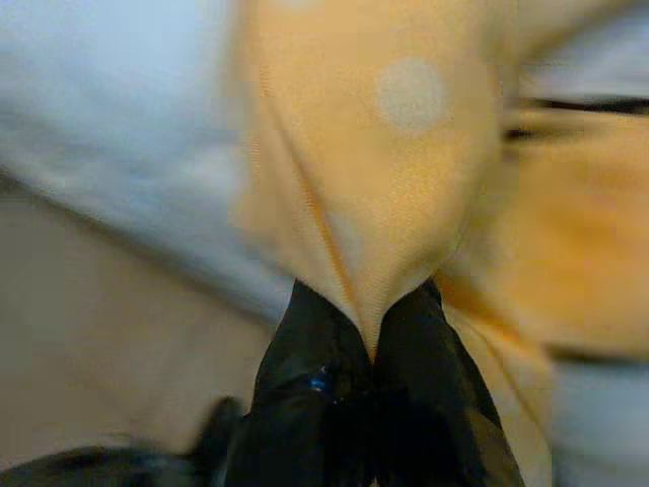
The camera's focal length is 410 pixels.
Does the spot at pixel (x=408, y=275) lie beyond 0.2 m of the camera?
no
